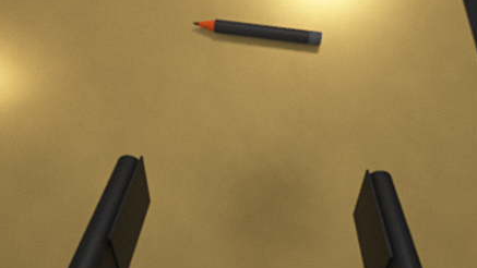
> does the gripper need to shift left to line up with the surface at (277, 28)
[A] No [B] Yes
A
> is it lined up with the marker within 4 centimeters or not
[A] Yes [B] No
A
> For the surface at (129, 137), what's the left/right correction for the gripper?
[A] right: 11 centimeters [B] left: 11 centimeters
B
